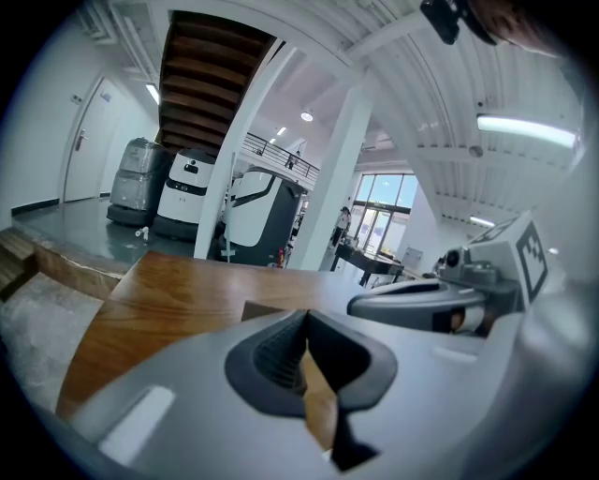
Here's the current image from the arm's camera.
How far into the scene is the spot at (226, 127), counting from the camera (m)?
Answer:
Maybe 1.625 m.
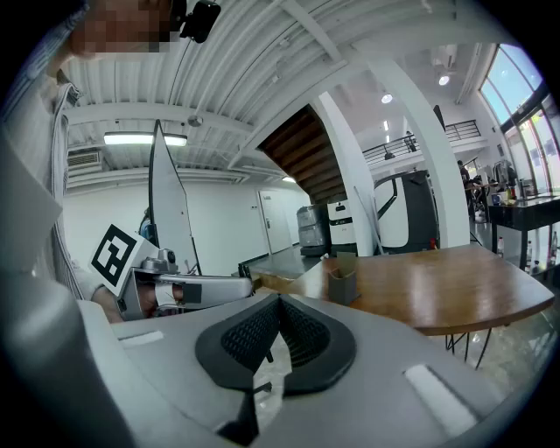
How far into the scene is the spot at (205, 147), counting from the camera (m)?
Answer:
Maybe 2.056 m.
